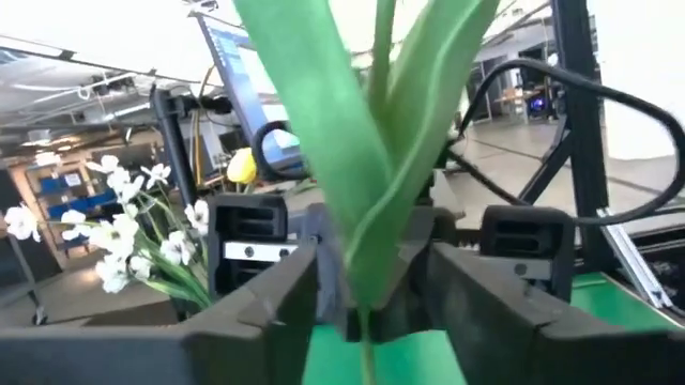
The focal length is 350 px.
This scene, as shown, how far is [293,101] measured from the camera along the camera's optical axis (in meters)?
0.08

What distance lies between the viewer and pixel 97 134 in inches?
189.84

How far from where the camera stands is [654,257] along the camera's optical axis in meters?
0.55

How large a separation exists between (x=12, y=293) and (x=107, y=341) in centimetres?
473.0

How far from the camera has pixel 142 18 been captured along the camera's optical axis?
294.8cm

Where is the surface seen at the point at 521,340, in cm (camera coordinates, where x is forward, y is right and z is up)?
(6.1, 3.2, -2.6)

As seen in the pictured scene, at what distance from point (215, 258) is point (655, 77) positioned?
4.48 metres

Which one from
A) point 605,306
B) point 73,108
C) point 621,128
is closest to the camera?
point 605,306

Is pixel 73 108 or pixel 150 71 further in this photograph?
pixel 73 108

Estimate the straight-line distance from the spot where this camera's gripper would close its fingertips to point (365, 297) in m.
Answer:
0.01

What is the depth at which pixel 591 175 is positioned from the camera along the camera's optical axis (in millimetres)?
527

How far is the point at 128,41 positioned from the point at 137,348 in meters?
3.92

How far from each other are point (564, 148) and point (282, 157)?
672 millimetres

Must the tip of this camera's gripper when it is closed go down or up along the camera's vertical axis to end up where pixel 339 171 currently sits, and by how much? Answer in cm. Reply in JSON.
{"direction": "up", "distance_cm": 2.5}

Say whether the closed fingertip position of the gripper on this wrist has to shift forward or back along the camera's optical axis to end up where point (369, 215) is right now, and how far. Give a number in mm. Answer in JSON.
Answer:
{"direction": "back", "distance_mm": 23}

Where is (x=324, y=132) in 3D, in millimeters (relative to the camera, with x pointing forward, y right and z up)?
(78, -5, 14)

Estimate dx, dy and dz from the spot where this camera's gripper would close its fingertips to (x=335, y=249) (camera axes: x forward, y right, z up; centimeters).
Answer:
(4.1, -1.4, -0.4)

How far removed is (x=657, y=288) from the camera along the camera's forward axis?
1.526 feet

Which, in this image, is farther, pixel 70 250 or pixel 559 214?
pixel 70 250

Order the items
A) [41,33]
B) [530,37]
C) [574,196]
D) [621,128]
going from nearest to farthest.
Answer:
[574,196]
[41,33]
[621,128]
[530,37]

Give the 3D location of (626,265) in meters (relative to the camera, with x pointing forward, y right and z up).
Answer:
(0.498, 0.409, -0.102)

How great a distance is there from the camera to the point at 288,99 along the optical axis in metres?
0.08

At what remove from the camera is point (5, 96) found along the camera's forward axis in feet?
13.27

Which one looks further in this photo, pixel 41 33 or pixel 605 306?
pixel 41 33

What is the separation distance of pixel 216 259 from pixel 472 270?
0.481 feet

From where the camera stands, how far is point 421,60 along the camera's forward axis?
81 millimetres
